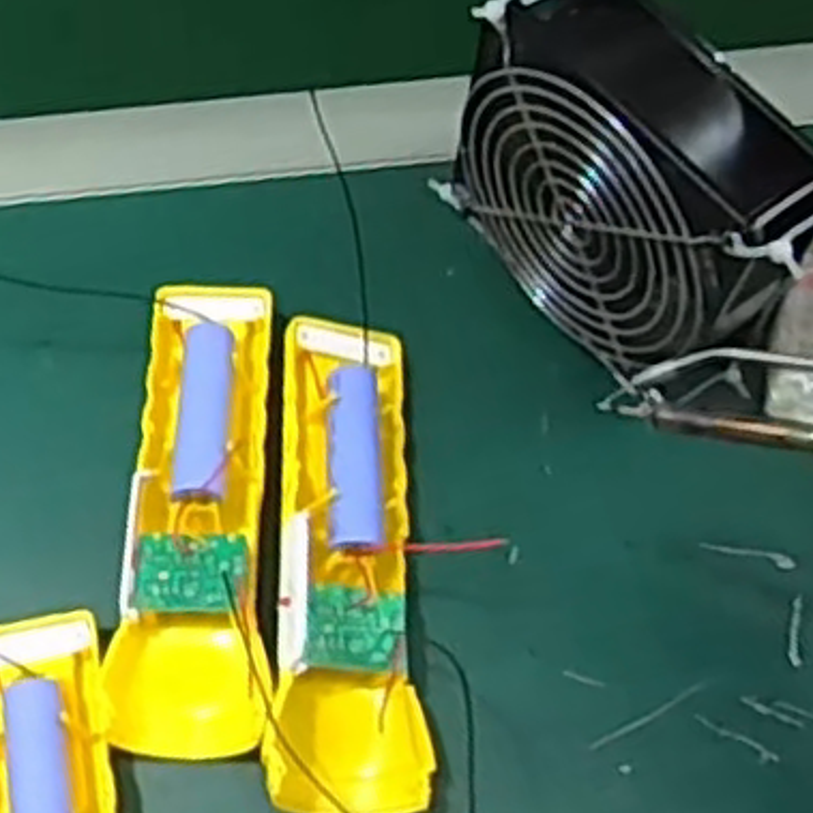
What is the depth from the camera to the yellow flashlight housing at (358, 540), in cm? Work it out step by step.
Edges: (349, 324), (349, 812)
Actual span parallel to the image plane ~ 16.6 cm
Span in the image = 812 - 324 = 488 px
Focal length ~ 1300 px
Distance from the camera = focal length * actual span / span in the image = 1300 * 16.6 / 488 = 44.2 cm
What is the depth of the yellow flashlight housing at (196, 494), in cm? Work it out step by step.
Edges: (193, 284), (181, 763)
Actual span parallel to the image plane ~ 16.3 cm
Span in the image = sqrt((193 - 181)**2 + (763 - 284)**2) = 479 px
Distance from the camera = focal length * actual span / span in the image = 1300 * 16.3 / 479 = 44.2 cm
